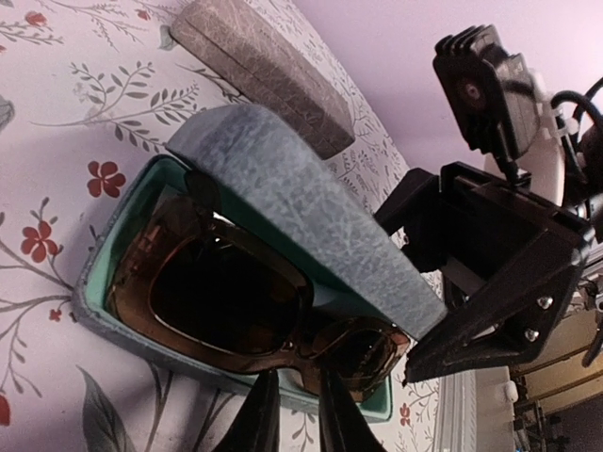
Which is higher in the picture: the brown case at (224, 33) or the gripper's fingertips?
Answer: the brown case at (224, 33)
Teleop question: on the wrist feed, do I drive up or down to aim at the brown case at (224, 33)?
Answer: up
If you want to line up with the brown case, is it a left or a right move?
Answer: left
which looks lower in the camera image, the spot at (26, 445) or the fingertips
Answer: the spot at (26, 445)
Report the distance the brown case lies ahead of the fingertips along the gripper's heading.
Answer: 14.0 centimetres
